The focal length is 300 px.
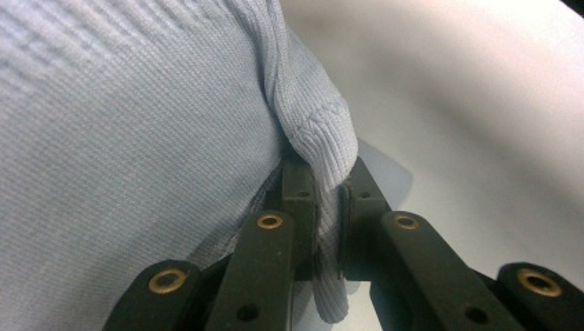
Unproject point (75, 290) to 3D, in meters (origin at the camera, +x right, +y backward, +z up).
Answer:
(-0.059, -0.080, -0.034)

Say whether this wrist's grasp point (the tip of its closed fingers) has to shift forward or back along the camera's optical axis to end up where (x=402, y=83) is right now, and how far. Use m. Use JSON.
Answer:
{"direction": "forward", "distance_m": 0.071}

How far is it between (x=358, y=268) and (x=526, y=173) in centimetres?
15.6

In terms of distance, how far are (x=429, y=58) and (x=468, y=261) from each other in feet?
0.422

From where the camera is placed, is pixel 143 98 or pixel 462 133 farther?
pixel 462 133

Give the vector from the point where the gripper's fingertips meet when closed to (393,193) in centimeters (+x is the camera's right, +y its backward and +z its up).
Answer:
(4.1, -3.7, -0.7)

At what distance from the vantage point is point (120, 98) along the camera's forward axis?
78 millimetres

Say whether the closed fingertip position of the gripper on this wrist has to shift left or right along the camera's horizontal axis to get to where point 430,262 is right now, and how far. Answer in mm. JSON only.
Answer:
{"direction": "right", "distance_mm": 18}

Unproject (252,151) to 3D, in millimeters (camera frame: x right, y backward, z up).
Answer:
(-13, -101, 5)

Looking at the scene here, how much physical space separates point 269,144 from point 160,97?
39 mm

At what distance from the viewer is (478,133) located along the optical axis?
0.182m

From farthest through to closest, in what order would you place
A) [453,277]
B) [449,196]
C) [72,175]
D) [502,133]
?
[502,133]
[449,196]
[72,175]
[453,277]

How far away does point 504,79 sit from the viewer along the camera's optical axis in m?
0.205

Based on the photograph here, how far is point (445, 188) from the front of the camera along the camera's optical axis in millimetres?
163

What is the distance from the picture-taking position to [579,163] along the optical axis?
0.189 meters

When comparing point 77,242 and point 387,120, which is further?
point 387,120

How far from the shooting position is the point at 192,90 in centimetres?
8.7

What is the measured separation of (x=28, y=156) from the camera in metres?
0.069

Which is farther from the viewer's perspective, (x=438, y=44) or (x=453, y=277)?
(x=438, y=44)

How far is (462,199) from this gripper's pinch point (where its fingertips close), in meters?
0.097

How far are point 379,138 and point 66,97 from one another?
0.140 meters

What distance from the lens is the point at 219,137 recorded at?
0.306 feet

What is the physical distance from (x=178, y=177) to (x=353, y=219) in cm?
5.2

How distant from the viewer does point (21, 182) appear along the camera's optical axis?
0.229ft

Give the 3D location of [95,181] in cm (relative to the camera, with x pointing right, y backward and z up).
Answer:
(-5.1, -7.8, -0.4)

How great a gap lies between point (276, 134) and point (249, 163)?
0.052 feet

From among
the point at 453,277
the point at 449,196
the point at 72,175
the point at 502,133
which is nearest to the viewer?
the point at 453,277
